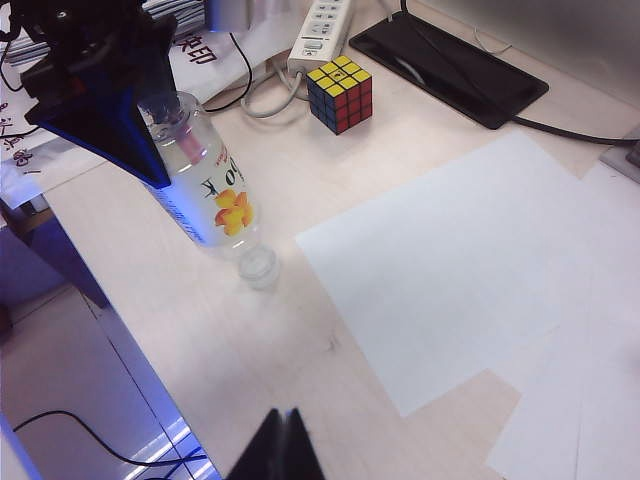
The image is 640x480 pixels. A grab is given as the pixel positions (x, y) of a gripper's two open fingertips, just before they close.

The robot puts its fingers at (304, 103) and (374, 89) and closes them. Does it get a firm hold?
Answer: Yes

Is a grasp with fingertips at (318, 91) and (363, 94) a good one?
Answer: No

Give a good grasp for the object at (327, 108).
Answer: [[304, 102], [375, 91]]

